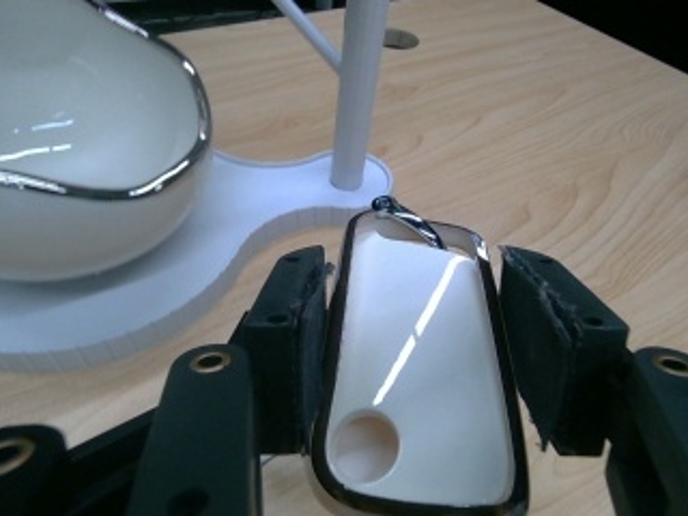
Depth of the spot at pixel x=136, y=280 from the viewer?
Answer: 23.1 centimeters
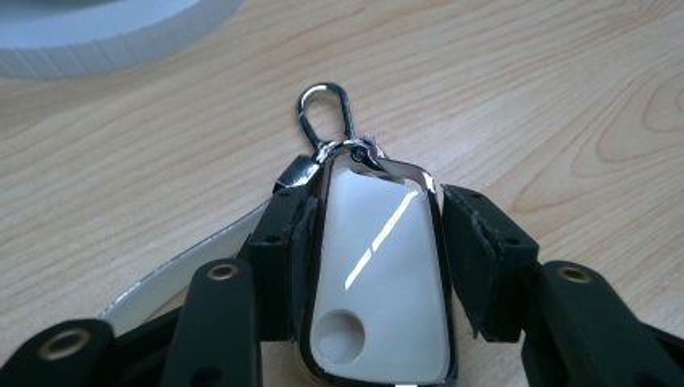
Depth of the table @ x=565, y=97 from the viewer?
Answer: 15.4 centimeters
